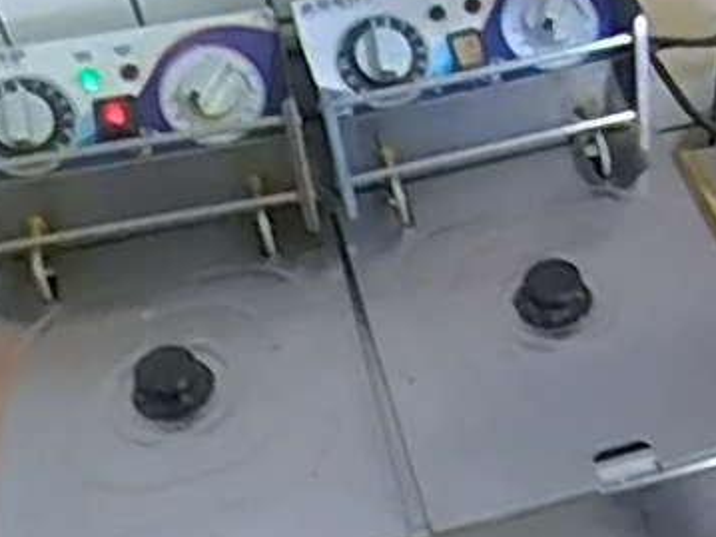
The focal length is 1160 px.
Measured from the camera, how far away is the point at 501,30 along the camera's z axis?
88.4cm

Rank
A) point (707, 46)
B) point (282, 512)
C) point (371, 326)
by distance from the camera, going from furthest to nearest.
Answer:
point (707, 46)
point (371, 326)
point (282, 512)

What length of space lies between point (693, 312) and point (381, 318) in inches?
9.04

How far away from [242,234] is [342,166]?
0.09m

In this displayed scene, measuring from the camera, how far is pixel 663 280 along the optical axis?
851 millimetres

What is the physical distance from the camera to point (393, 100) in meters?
0.86

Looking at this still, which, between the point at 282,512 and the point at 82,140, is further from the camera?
the point at 82,140

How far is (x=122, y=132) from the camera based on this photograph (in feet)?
2.91

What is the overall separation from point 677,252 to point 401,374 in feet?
0.76

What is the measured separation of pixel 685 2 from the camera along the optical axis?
0.95 metres

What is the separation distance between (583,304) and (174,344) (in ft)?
0.96

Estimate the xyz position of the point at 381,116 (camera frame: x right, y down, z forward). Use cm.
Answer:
(2.0, -11.3, 89.5)

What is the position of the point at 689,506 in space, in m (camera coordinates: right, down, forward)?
(0.243, 0.175, 0.819)

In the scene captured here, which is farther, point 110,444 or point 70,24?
point 70,24

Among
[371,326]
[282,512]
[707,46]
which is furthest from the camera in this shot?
[707,46]

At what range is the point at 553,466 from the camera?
76.7 cm

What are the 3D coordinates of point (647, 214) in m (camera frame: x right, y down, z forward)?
(0.222, -0.042, 0.877)

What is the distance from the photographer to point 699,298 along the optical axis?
2.752 feet

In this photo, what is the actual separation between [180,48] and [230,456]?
0.30 metres

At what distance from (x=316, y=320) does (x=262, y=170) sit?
0.14 m

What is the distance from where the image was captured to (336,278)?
0.87 meters

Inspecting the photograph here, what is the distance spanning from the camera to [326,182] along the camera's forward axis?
891mm
